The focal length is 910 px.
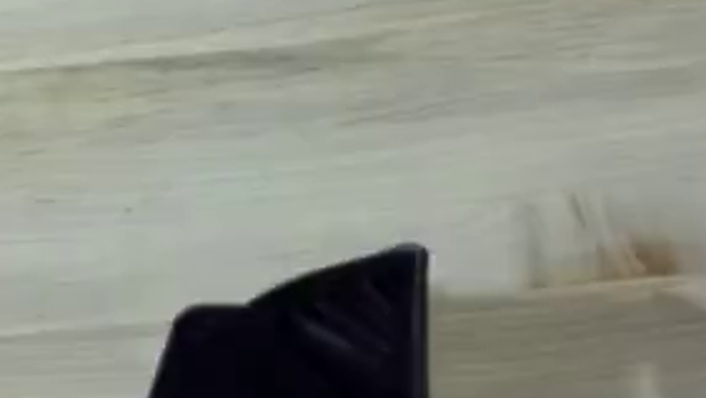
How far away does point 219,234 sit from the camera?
1.555 feet

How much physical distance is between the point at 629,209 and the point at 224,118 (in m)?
0.215

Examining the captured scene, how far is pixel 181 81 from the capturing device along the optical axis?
0.494 metres

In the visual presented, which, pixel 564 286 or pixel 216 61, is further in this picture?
pixel 216 61

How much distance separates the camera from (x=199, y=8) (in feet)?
1.646

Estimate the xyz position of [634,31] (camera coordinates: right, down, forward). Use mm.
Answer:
(148, -88, 470)

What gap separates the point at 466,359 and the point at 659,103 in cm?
16.4

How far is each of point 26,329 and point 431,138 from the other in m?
0.227

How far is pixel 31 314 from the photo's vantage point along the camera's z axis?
0.477 metres

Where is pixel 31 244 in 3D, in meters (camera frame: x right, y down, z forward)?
(-0.164, 0.023, 0.485)

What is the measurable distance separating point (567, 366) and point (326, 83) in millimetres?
191

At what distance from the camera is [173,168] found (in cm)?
48.4

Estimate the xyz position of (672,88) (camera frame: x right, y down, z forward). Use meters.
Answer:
(0.165, -0.057, 0.461)

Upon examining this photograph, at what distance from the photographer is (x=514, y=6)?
1.577 feet

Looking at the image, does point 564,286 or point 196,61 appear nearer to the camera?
point 564,286

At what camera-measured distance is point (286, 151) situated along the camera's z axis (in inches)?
18.86

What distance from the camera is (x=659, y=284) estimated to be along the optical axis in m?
0.441

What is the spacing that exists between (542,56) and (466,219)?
9.6 cm

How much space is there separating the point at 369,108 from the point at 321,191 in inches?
1.98

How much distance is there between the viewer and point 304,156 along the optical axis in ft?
1.566
